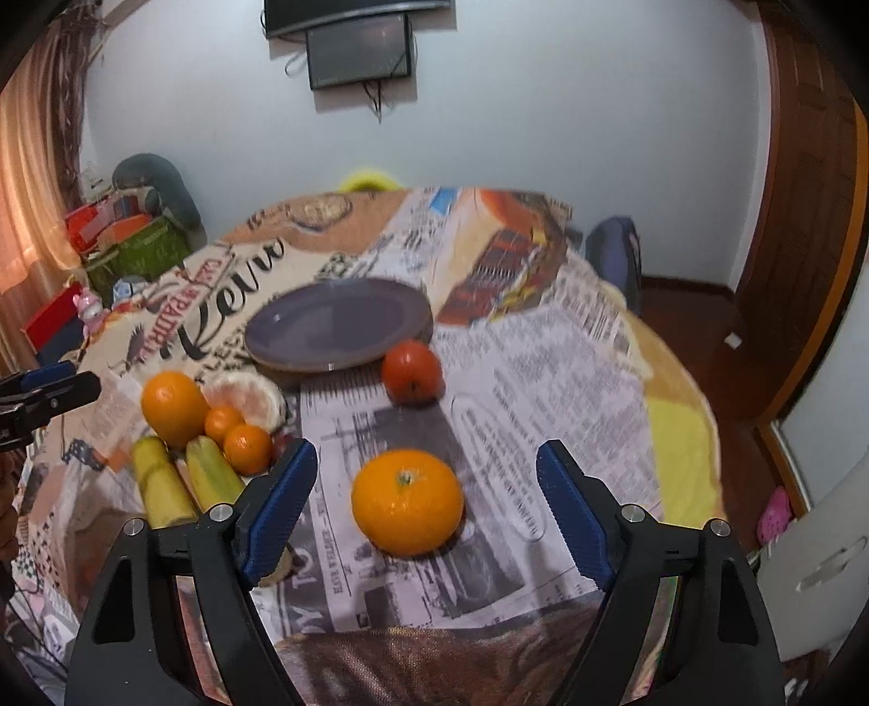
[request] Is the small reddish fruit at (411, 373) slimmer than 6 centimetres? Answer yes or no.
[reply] yes
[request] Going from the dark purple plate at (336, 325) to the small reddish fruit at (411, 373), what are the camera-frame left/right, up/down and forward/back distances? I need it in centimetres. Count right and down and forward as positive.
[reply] (+8.4, +4.7, -9.8)
